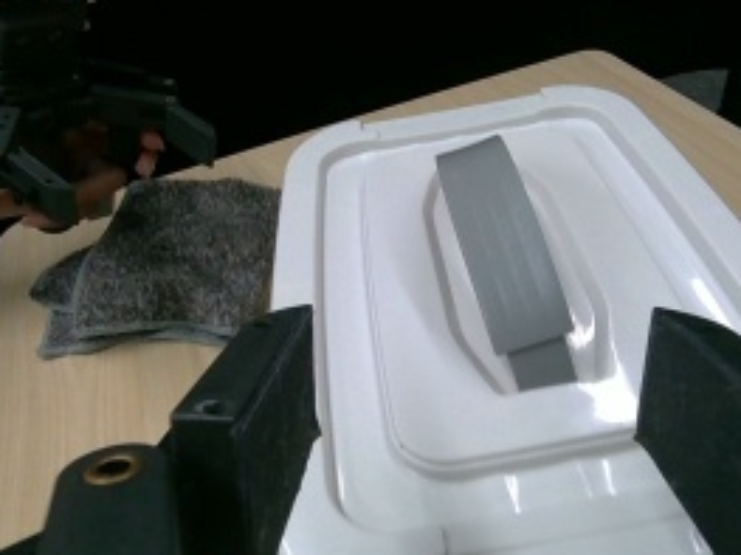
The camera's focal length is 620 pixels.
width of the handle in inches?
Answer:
About 1.0in, judging by the image.
